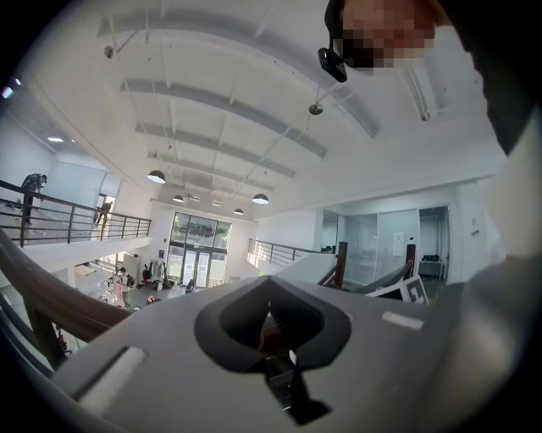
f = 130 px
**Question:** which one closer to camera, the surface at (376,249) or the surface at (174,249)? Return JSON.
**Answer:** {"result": "surface at (376,249)"}

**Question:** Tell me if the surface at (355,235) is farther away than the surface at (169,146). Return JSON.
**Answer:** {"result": true}

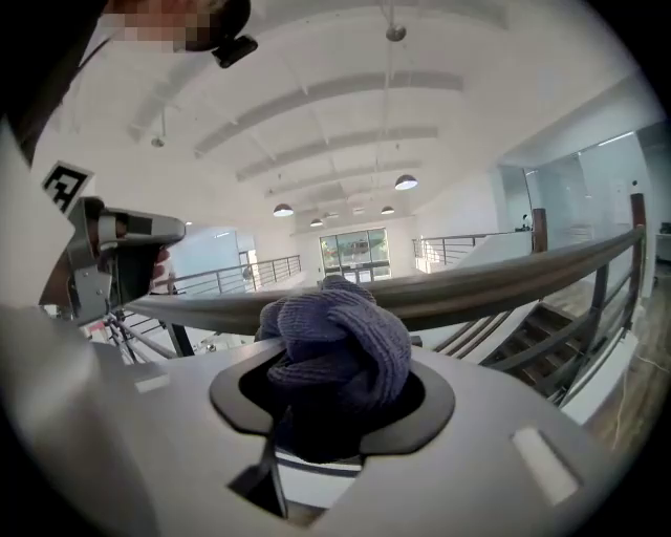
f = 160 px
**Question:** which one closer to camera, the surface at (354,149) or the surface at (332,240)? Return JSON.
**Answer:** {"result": "surface at (354,149)"}

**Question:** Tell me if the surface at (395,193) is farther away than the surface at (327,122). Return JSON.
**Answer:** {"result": true}

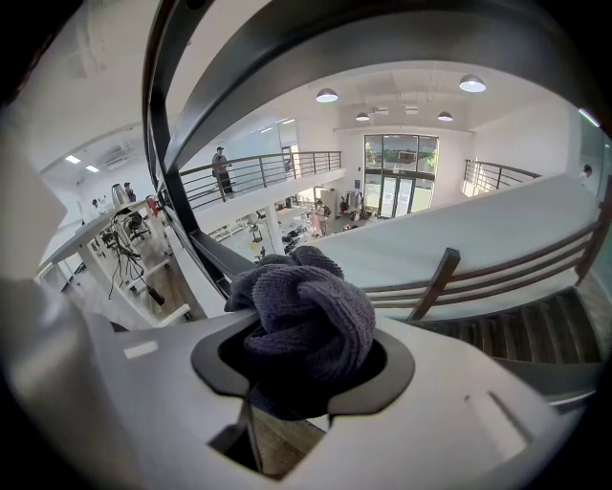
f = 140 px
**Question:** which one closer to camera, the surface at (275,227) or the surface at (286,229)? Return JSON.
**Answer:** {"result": "surface at (275,227)"}

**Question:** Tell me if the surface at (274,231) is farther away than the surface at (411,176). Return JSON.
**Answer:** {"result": false}

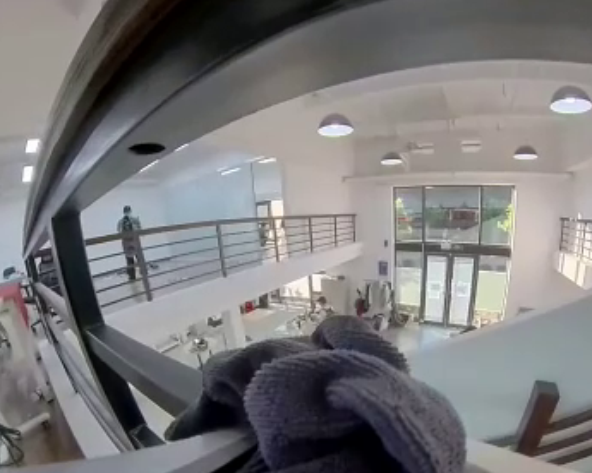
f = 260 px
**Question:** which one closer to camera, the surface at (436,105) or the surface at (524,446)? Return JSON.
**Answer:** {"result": "surface at (524,446)"}

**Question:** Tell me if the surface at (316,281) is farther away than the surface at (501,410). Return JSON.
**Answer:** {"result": true}

